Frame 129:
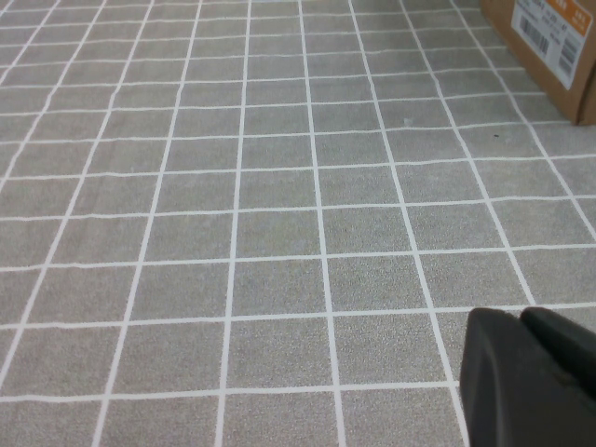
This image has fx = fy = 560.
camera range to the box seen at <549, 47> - 39.9cm
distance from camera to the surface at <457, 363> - 24.6cm
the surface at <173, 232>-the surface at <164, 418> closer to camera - The surface at <164, 418>
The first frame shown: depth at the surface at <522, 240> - 29.9cm
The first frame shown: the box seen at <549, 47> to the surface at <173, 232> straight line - 29.0cm
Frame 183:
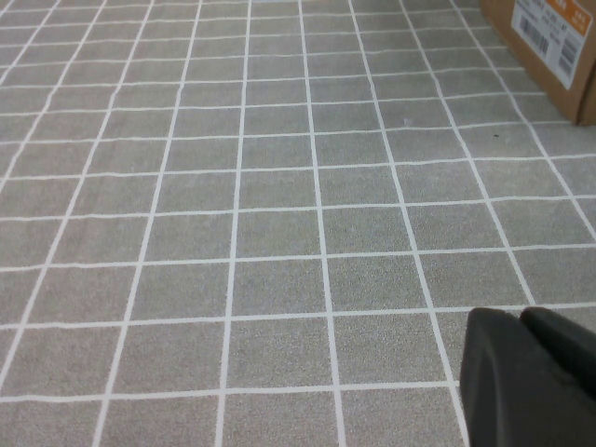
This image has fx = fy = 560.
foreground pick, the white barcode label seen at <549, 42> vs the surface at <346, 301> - The surface at <346, 301>
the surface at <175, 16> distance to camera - 53.1cm
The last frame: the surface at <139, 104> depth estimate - 41.6cm
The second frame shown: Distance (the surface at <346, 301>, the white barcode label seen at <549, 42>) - 25.9cm
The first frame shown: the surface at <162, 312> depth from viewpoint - 27.2cm
